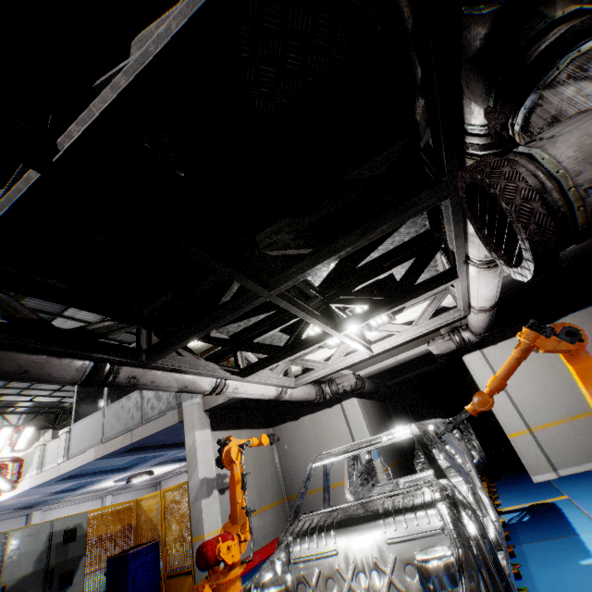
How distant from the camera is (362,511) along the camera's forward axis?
266cm

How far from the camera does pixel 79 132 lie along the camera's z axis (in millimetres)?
1459

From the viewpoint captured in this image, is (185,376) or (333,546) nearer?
(333,546)

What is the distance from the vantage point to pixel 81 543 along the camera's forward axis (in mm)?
6188

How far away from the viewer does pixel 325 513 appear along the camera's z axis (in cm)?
290

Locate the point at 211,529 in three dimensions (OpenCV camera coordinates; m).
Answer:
(-1.95, 5.38, 6.81)

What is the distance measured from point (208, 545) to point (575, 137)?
219 inches

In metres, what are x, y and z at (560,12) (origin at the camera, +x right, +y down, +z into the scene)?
(1.16, -1.25, 1.30)

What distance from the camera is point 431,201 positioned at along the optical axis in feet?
8.47

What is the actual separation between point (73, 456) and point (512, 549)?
12.8 meters

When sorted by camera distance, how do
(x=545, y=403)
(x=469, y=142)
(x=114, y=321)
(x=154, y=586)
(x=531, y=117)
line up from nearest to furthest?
(x=531, y=117)
(x=469, y=142)
(x=114, y=321)
(x=154, y=586)
(x=545, y=403)

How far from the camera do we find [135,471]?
14.6 m

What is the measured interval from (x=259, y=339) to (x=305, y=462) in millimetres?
6531

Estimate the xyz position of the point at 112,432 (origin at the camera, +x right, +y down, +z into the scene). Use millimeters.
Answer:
(-6135, 4559, 9891)

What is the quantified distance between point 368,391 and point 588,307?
6.24m

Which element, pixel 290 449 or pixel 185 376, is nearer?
pixel 185 376

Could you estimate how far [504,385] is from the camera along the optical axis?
3695 millimetres

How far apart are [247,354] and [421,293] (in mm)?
3470

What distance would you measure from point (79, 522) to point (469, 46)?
9.53 metres

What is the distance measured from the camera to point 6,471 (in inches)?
487

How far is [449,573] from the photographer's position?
1.78 meters

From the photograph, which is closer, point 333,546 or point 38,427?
point 333,546

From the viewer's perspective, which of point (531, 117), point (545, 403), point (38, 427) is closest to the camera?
point (531, 117)
